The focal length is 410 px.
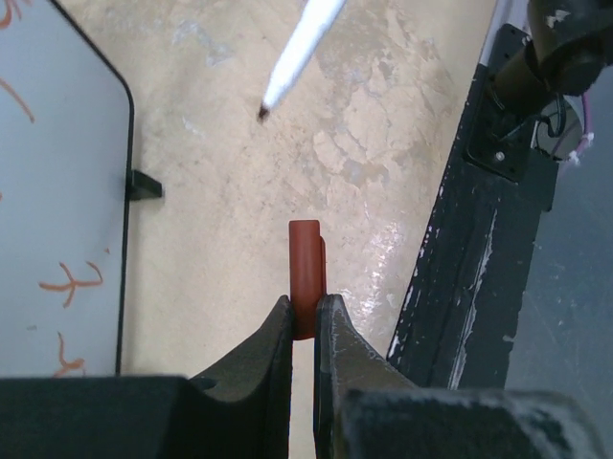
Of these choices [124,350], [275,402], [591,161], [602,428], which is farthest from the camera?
[591,161]

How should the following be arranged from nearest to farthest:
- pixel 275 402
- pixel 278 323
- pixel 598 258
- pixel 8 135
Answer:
pixel 275 402, pixel 278 323, pixel 8 135, pixel 598 258

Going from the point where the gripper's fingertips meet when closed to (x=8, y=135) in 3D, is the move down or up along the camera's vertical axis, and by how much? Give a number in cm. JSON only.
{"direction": "up", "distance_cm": 7.1}

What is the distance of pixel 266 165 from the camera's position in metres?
0.370

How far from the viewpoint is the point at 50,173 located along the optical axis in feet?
0.771

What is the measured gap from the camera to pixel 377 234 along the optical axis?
1.227 feet

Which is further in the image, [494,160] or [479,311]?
[494,160]

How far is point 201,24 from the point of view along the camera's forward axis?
0.396 metres

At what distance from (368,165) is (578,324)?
0.261m

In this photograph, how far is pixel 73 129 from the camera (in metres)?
0.259

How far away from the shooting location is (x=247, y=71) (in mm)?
392

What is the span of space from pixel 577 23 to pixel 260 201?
11.67 inches

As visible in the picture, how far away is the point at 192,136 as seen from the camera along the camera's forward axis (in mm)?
363

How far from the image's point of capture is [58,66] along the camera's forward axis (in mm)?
251

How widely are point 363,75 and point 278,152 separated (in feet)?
0.427

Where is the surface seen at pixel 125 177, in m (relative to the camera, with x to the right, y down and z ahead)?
(-0.134, -0.039, 0.318)

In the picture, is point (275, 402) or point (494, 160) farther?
point (494, 160)

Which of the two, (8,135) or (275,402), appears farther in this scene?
(8,135)

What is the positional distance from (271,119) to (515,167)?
256 millimetres

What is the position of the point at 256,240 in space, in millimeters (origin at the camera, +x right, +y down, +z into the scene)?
(-41, 9, 349)

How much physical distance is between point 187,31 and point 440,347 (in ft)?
1.212

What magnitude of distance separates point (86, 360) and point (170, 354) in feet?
0.226

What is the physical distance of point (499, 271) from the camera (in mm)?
383

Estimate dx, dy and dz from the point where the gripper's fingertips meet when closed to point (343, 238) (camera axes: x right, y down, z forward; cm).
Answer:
(3.1, -1.7, 21.7)

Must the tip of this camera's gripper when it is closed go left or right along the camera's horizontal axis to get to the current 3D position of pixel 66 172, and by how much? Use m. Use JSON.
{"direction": "left", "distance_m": 0.143}

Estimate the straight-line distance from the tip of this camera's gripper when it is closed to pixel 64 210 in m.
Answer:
0.174

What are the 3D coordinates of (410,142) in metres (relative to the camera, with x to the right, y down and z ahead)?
(0.106, -0.089, 0.410)
